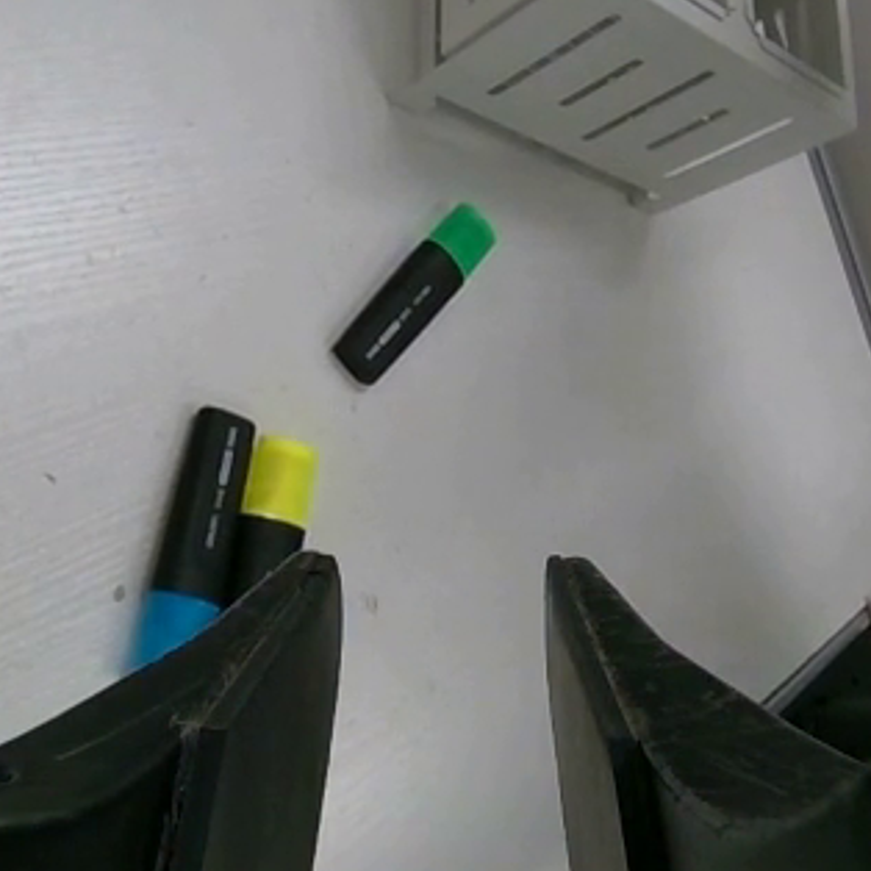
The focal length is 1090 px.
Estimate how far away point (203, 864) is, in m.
0.078
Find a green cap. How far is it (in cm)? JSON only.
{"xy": [464, 234], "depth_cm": 49.5}
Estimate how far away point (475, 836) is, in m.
0.466
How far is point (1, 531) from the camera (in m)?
0.358
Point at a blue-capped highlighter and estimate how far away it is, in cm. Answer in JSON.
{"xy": [187, 586], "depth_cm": 38.1}
